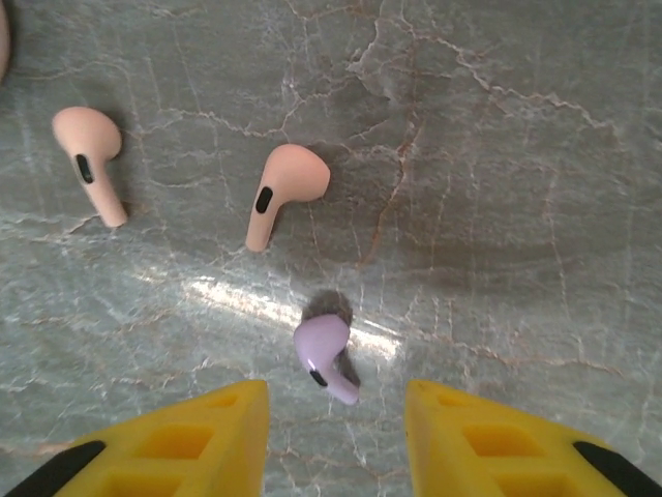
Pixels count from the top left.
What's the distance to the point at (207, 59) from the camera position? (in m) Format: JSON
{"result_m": 0.102}
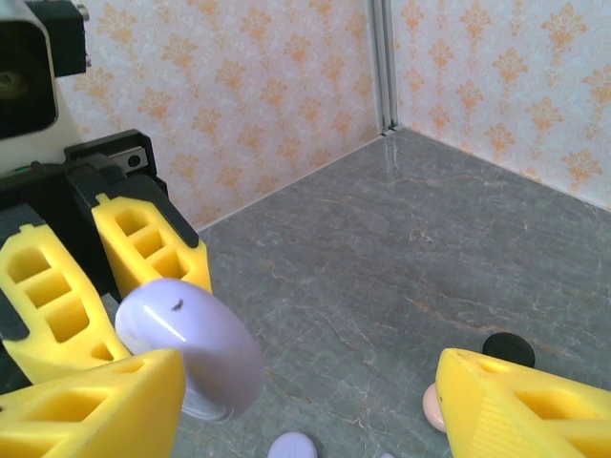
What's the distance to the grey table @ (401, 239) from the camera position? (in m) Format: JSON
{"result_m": 0.573}
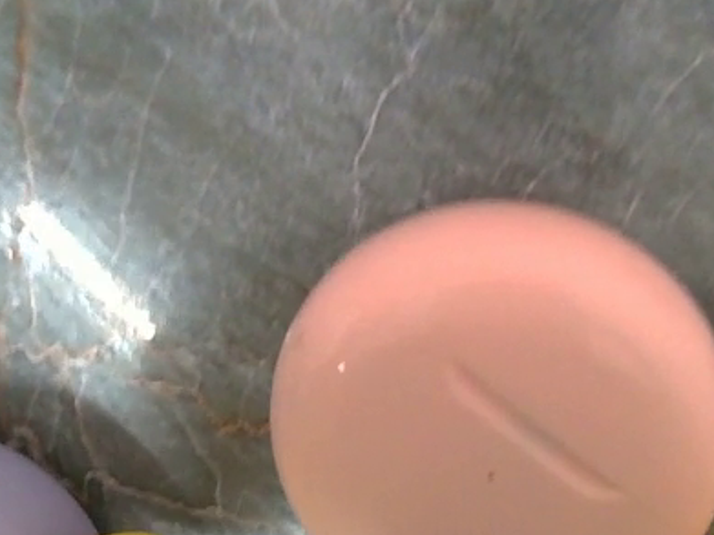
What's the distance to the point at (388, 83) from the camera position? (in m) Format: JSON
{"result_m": 0.081}
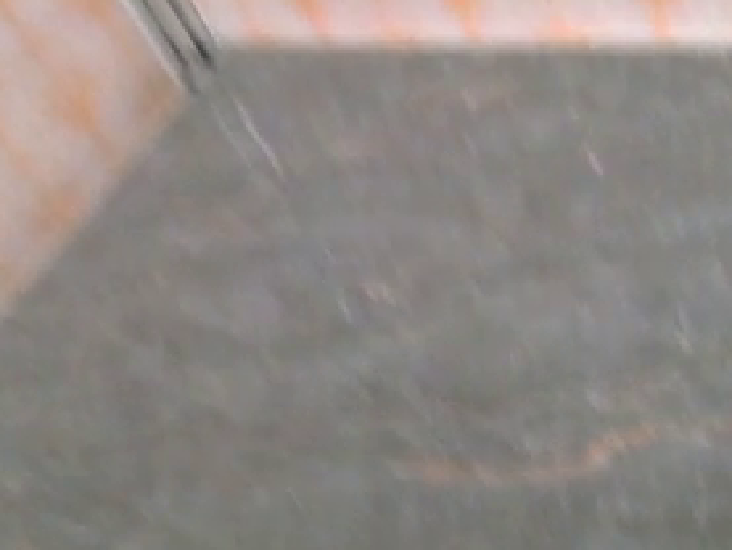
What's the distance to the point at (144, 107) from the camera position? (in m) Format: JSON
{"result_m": 0.906}
